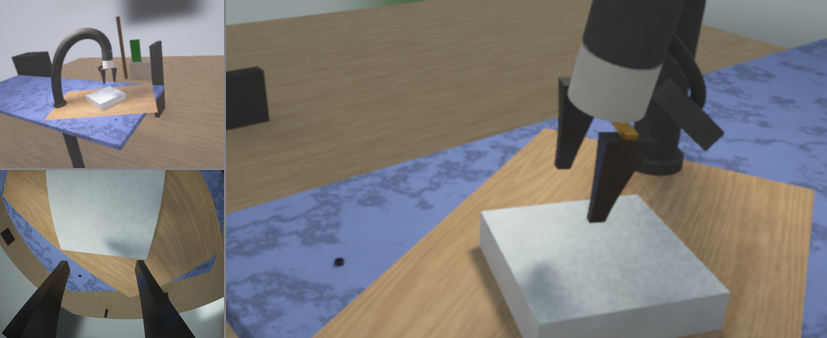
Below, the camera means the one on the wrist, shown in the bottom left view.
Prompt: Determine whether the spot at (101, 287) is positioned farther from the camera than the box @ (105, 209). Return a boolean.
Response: true

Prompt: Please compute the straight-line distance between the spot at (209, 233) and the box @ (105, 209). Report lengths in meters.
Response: 0.266

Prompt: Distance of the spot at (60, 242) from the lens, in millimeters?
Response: 202

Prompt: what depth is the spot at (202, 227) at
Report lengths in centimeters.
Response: 16.5

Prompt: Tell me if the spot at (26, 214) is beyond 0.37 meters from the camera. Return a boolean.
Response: false

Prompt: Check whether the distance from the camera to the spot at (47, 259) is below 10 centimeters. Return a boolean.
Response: false

